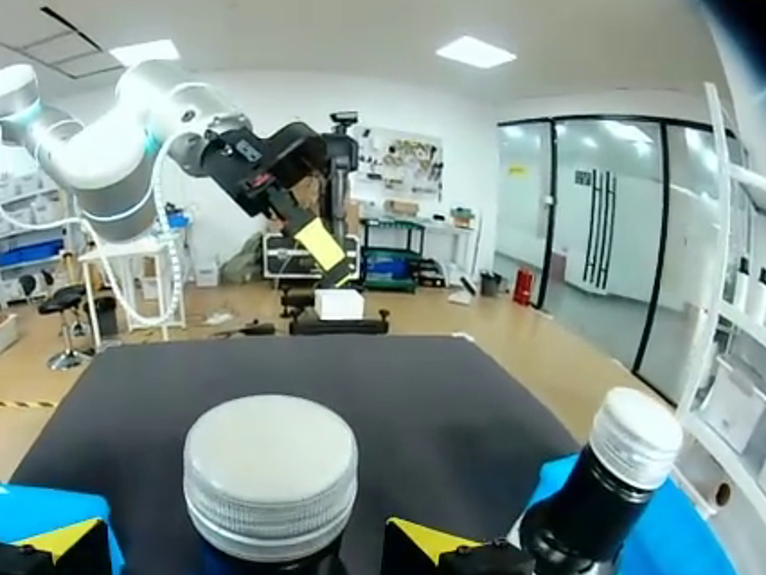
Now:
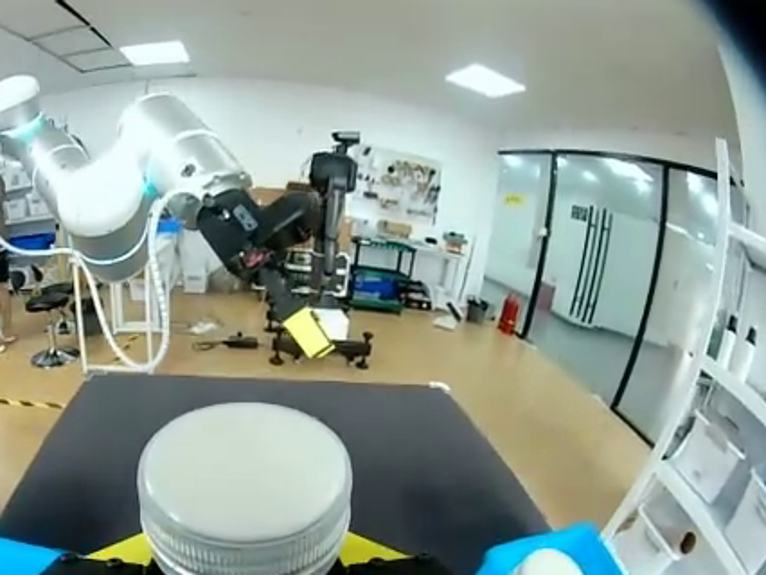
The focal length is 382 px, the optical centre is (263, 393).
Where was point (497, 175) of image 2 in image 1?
[498, 147]
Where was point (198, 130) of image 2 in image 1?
[195, 82]
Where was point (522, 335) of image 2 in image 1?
[537, 305]
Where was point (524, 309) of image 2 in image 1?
[537, 280]
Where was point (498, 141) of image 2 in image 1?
[496, 113]
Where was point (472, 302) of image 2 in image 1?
[485, 276]
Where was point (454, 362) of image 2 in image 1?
[472, 335]
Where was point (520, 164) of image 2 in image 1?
[520, 135]
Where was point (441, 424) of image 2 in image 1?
[468, 369]
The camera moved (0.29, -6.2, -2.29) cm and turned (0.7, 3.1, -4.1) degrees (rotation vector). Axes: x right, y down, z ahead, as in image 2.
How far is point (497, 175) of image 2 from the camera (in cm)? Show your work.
Same point in image 1: (498, 147)
Lens distortion: too large to triangulate
Depth ≈ 364.8 cm
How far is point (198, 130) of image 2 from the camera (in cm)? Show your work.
Same point in image 1: (195, 82)
Lens distortion: too large to triangulate
Depth ≈ 34.6 cm
